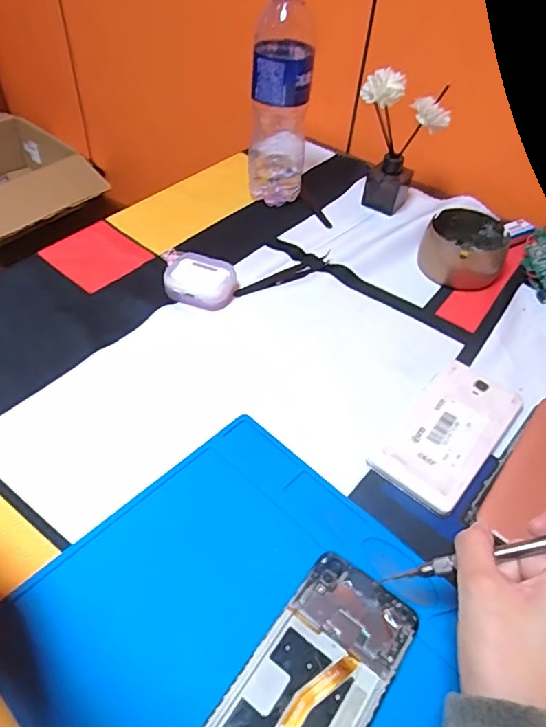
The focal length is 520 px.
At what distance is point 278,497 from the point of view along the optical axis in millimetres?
376

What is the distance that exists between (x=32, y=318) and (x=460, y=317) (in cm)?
41.6

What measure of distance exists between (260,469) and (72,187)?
86.1 cm

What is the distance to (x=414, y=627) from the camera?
316mm

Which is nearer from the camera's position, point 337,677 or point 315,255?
point 337,677

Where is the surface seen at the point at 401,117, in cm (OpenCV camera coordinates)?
(18.3, -35.2, 74.2)

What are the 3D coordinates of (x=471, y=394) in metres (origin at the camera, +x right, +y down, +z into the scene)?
(0.169, 0.026, 0.441)

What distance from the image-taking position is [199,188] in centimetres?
65.7

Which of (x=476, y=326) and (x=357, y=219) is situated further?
(x=357, y=219)

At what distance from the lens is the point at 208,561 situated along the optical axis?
1.139 ft

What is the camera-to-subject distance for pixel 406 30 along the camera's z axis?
0.685 meters

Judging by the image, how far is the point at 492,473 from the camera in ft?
1.306

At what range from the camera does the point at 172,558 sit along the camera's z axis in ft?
1.138

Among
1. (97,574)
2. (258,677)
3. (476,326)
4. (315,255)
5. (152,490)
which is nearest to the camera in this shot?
(258,677)

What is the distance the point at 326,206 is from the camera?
2.114ft

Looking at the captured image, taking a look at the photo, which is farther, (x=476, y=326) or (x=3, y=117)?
(x=3, y=117)

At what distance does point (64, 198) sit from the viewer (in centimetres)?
102.8

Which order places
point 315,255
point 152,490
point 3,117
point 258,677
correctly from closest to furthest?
point 258,677
point 152,490
point 315,255
point 3,117

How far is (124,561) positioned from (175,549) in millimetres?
33

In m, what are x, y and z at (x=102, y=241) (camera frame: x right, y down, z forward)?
(-0.184, -0.131, 0.558)

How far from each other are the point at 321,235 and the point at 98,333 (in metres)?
0.281

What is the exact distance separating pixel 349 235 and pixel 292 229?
6.7 cm

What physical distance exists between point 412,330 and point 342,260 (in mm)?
118
